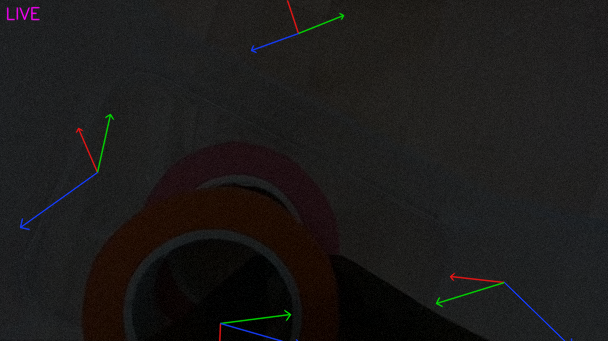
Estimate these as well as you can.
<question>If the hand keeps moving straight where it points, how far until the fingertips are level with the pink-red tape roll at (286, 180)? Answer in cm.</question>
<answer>Around 0.9 centimetres forward.</answer>
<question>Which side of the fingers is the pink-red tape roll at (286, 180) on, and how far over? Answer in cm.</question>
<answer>0.3 centimetres left or so.</answer>
